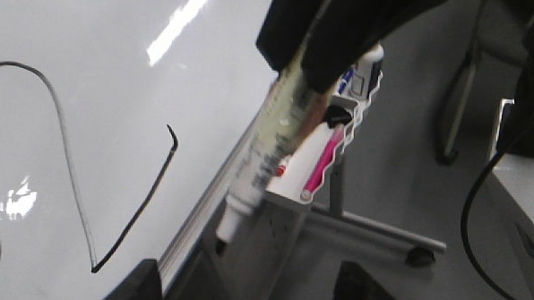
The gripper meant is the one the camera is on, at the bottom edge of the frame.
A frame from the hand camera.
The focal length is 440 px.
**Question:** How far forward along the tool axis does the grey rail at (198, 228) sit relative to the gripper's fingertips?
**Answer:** In the pointing direction, the distance still to close between the jaws and the grey rail at (198, 228) is 227 mm.

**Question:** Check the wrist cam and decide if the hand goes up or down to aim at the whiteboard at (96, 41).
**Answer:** For pointing at the whiteboard at (96, 41), the required shift in the wrist image is up.

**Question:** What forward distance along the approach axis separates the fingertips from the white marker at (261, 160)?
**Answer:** Along the tool axis, the white marker at (261, 160) sits beyond the tool tip by 75 mm.

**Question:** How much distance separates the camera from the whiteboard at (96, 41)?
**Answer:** The camera sees the whiteboard at (96, 41) at a depth of 350 mm.

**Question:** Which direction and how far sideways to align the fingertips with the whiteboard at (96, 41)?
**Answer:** Compared with the fingertips, the whiteboard at (96, 41) sits off to the side by 115 mm to the left.

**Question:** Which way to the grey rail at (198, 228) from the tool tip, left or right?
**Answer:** The side of the gripper that the grey rail at (198, 228) is on is the left.

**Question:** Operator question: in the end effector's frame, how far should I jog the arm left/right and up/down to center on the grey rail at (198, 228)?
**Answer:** In the end effector's frame, pointing the fingers straight at the grey rail at (198, 228) calls for a shift of 37 mm to the left and 105 mm down.

